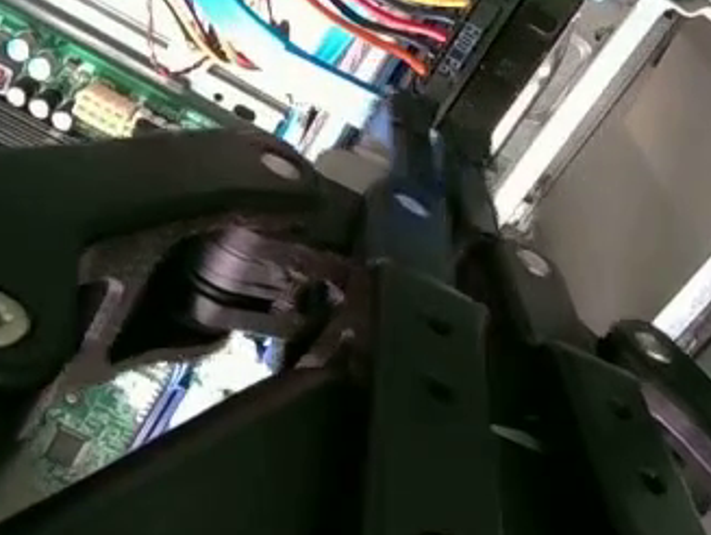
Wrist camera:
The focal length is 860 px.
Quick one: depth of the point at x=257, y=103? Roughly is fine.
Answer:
Roughly 33 centimetres from the viewpoint.
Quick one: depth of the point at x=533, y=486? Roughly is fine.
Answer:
Roughly 9 centimetres from the viewpoint.
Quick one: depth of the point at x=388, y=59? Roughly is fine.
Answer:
Roughly 17 centimetres from the viewpoint.
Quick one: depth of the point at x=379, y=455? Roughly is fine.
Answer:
Roughly 7 centimetres from the viewpoint.
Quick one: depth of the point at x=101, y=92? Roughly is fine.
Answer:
Roughly 32 centimetres from the viewpoint.
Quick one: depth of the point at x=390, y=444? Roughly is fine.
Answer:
Roughly 8 centimetres from the viewpoint.
